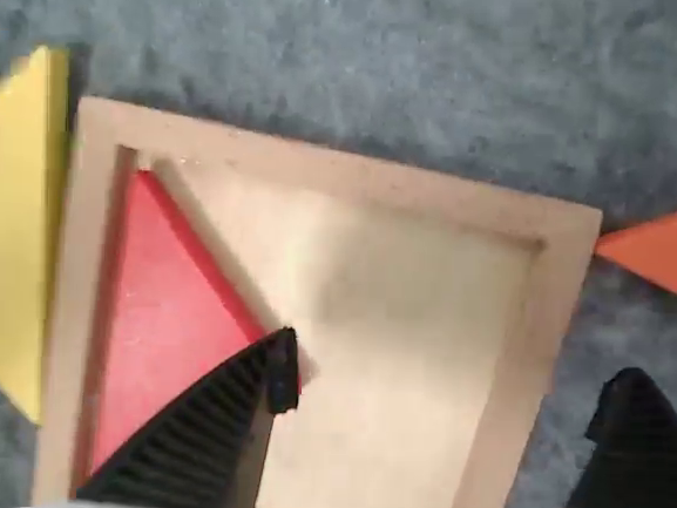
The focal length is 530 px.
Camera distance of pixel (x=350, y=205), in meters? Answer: Looks like 0.137 meters.
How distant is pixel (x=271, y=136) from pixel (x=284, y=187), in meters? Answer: Somewhere around 0.014 meters.
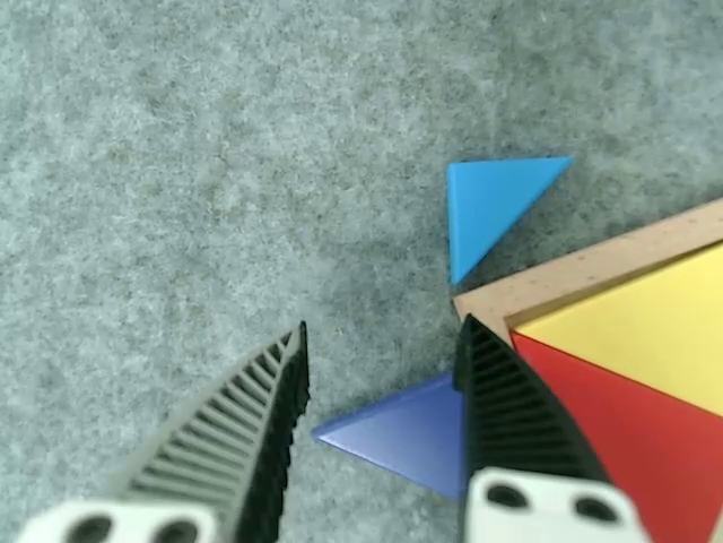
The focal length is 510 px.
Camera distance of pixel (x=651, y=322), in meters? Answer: Looks like 0.137 meters.
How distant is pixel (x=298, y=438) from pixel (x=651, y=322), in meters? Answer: Somewhere around 0.106 meters.
